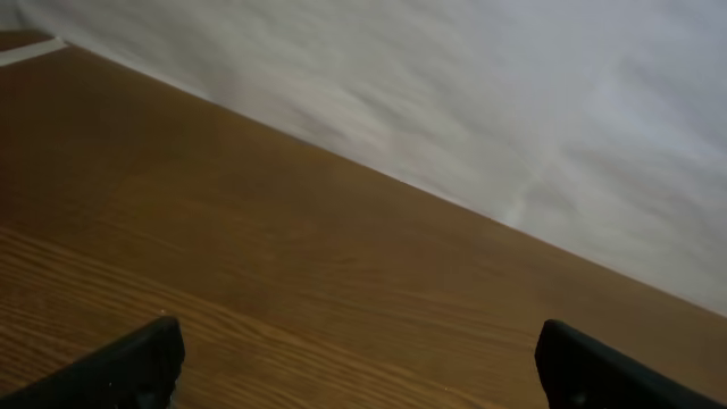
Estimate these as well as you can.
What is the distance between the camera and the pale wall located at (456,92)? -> 57.0 cm
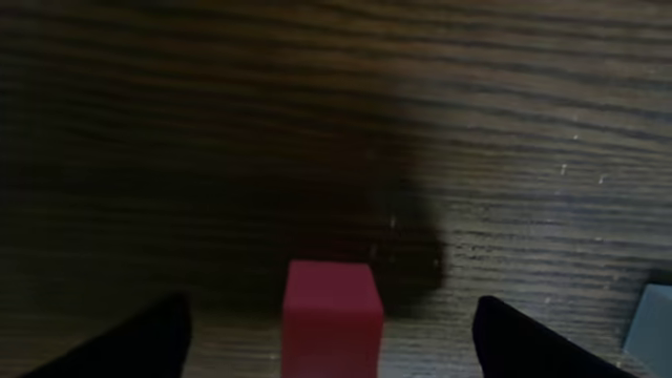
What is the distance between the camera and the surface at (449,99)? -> 9.9 cm
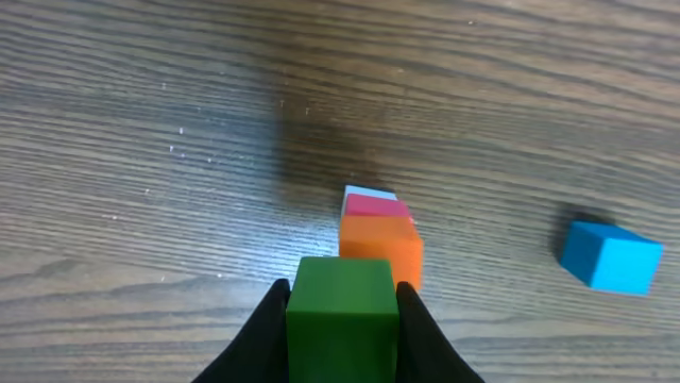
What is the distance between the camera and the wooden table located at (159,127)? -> 17.7 cm
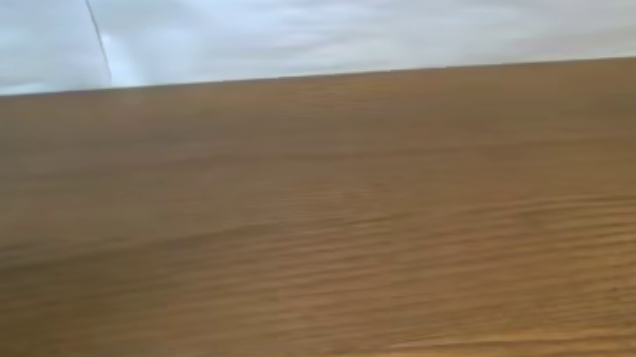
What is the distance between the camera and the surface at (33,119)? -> 59.8 cm
